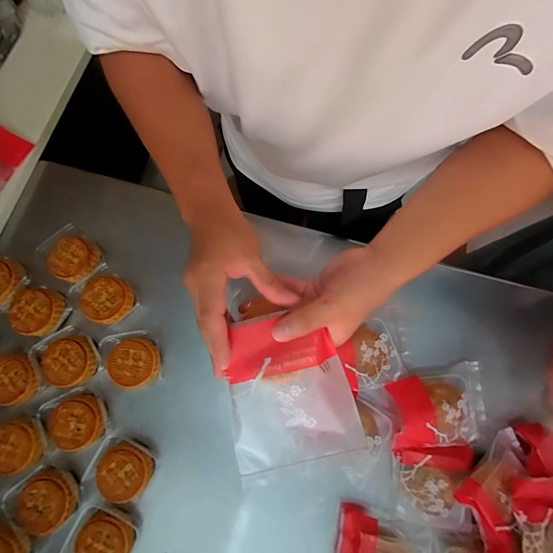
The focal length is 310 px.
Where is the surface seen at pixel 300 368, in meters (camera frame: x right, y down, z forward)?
(0.020, 0.077, 0.257)

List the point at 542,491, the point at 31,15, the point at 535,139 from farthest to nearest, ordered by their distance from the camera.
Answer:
the point at 31,15 > the point at 542,491 > the point at 535,139

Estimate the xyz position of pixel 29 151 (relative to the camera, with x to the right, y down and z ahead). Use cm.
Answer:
(-39.9, -20.2, 49.5)

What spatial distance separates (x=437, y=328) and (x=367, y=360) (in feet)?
0.44

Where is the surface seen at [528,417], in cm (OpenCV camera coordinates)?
(35.4, 19.8, 43.1)

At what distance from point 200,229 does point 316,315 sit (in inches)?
4.87

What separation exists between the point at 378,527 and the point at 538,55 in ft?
1.65

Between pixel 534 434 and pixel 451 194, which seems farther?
pixel 534 434

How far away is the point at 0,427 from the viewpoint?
0.41 meters

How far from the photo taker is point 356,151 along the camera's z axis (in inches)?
11.63

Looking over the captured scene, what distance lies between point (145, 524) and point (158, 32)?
0.56 meters

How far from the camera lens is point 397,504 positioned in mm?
395

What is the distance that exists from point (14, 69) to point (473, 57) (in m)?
0.72

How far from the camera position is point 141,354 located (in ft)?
1.40

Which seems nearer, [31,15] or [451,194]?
[451,194]

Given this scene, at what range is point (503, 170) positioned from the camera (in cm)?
26.0

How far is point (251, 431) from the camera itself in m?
0.26

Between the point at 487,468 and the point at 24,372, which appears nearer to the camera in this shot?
the point at 487,468

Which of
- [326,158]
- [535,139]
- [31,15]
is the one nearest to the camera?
[535,139]

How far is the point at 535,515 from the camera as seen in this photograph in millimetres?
352

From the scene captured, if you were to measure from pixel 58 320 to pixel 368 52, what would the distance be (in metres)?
0.49

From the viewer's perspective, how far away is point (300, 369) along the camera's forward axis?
257 millimetres

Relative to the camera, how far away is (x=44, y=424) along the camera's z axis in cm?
41.8
